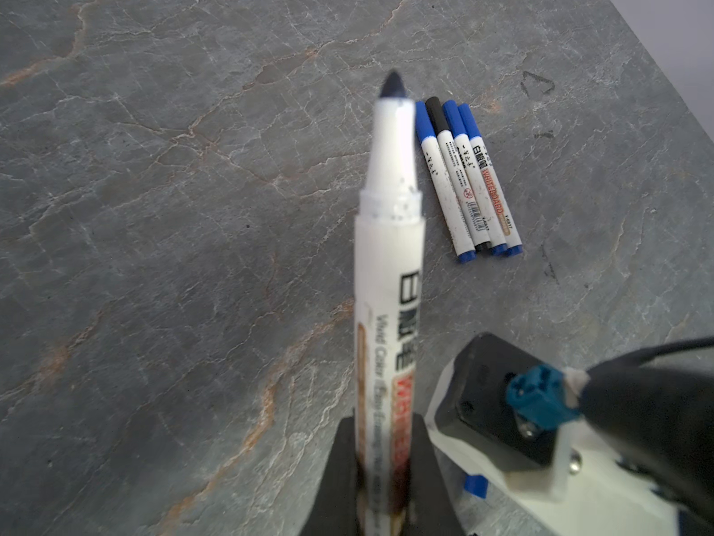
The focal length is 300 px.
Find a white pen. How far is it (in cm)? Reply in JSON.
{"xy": [390, 222], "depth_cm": 5.3}
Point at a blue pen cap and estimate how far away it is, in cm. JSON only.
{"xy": [423, 121], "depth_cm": 26.0}
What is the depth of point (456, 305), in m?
0.233
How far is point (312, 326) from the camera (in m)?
0.201
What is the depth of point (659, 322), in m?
0.281
